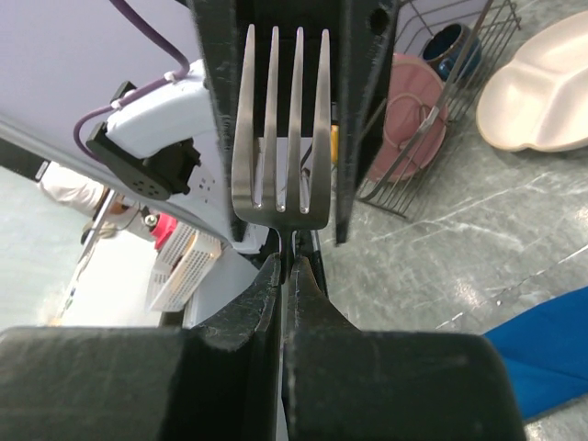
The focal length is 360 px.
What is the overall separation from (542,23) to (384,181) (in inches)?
13.55

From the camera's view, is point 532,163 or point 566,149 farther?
point 532,163

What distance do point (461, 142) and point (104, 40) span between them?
612 mm

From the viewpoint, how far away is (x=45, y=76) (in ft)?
1.96

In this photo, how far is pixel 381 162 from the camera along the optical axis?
1.849 ft

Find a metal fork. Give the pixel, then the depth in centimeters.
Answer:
(287, 215), 11.9 centimeters

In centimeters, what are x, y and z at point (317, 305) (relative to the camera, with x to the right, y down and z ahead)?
(0.4, 2.2, 9.1)

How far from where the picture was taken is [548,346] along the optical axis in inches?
13.57

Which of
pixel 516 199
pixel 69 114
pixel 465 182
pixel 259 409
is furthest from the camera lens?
pixel 69 114

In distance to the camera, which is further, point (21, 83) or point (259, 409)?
point (21, 83)

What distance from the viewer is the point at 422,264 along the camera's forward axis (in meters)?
0.53

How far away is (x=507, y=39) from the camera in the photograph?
1.949 feet

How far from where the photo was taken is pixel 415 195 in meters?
0.60

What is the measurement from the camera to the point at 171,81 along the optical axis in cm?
37.4

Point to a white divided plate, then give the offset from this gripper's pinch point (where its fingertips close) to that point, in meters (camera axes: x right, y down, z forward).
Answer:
[551,87], offset (0.324, -0.185, 0.304)

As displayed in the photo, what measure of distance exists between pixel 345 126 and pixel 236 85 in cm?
4.3

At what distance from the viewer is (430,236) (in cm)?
53.9

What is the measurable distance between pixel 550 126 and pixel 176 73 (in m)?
0.44

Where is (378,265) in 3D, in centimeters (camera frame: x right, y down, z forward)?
(12.8, 7.8, 59.3)
